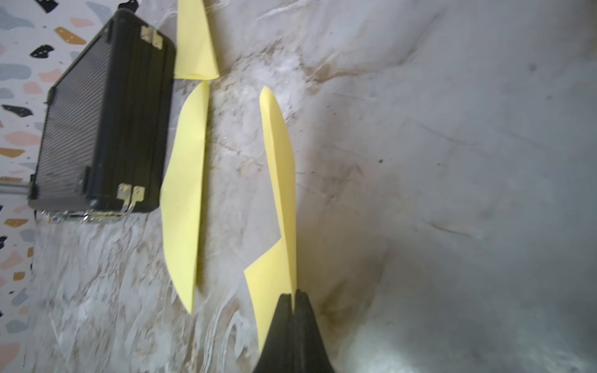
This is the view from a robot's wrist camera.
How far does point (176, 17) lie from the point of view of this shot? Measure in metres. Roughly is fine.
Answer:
0.29 m.
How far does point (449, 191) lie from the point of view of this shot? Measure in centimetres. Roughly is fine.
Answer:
Looks like 10 cm.
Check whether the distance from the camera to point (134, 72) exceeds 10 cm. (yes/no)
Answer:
yes
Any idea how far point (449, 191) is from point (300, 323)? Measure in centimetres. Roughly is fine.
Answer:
Just about 9 cm.
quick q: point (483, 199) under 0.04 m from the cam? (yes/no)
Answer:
no
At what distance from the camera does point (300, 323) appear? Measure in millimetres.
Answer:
Estimated at 74 mm.
